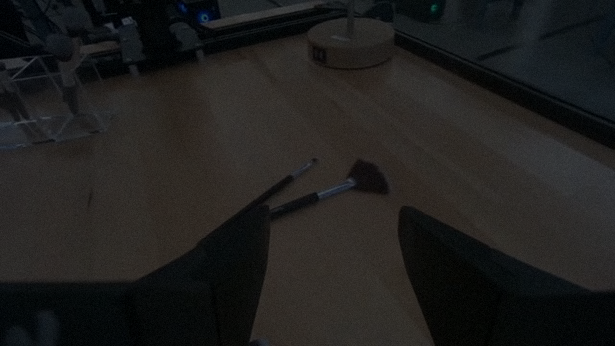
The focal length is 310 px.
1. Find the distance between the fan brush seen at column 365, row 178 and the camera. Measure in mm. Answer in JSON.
{"estimate_mm": 300}
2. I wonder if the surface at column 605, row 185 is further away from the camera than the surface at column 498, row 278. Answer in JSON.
{"estimate": true}
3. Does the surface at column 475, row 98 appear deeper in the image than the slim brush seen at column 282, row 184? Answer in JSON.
{"estimate": true}
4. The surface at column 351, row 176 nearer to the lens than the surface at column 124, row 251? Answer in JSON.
{"estimate": false}
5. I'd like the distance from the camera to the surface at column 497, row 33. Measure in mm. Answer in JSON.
{"estimate_mm": 2707}
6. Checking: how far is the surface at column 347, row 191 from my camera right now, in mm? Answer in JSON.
{"estimate_mm": 288}
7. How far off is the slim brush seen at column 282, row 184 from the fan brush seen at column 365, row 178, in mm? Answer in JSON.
{"estimate_mm": 79}
